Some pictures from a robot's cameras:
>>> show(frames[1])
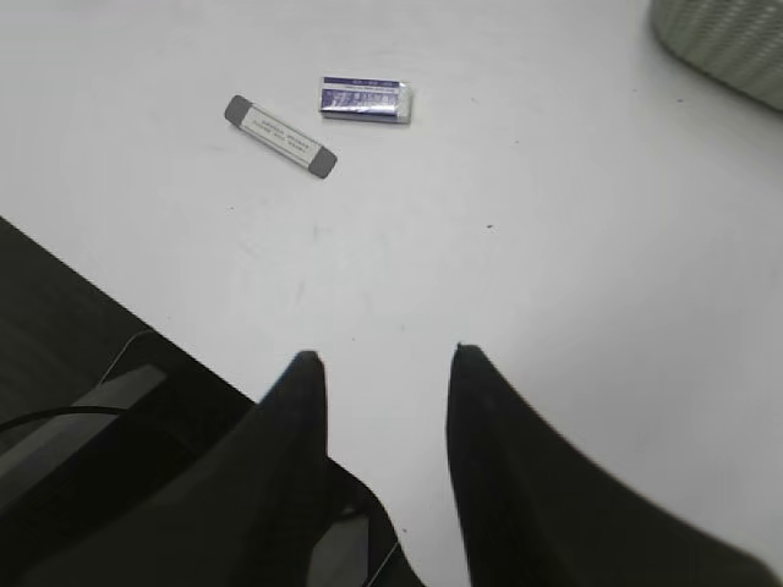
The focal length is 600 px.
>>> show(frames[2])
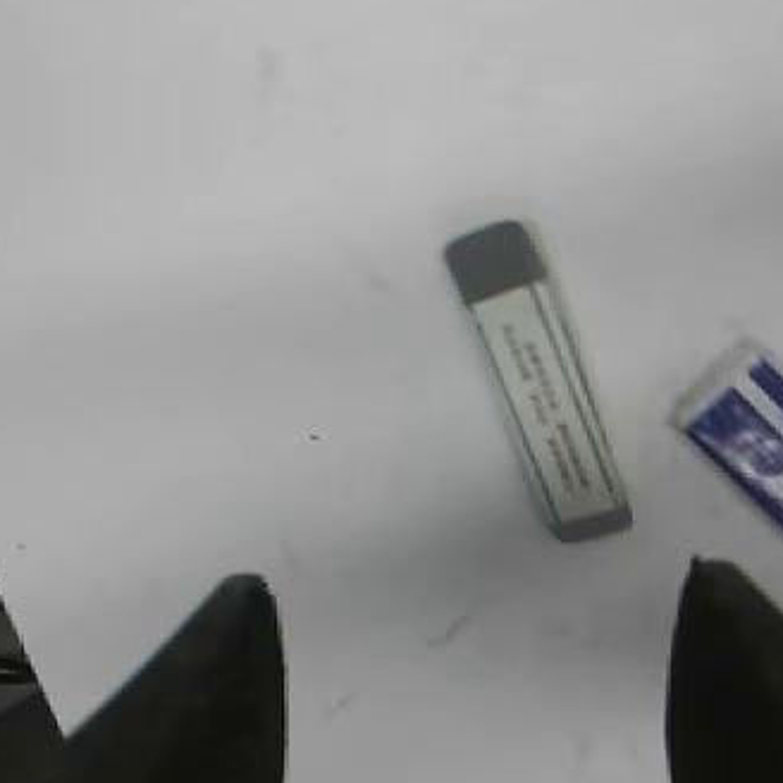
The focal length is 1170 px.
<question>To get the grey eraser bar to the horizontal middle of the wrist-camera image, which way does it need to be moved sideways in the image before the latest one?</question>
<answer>right</answer>
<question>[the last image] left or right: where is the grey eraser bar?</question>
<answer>right</answer>
